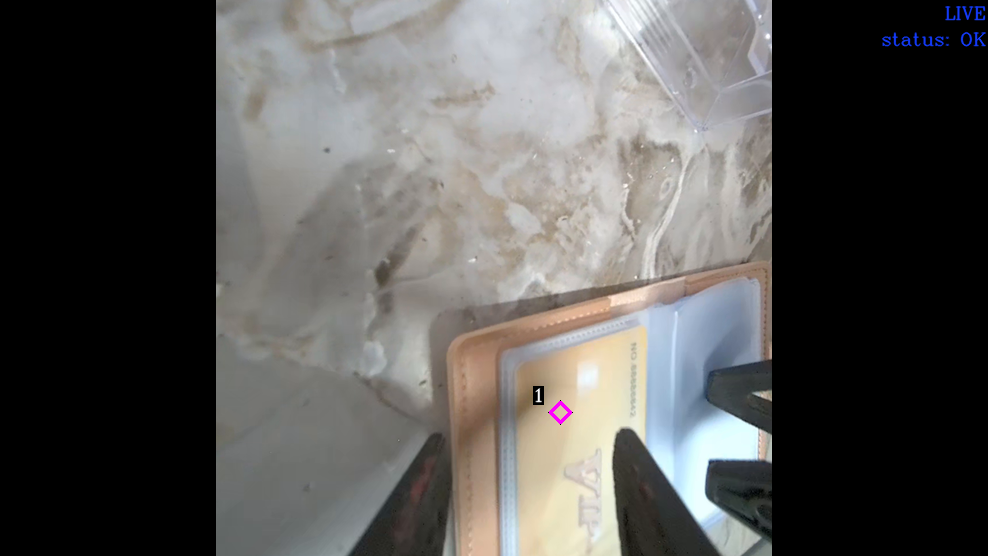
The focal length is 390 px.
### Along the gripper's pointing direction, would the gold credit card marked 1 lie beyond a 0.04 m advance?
no

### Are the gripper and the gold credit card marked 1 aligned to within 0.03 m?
yes

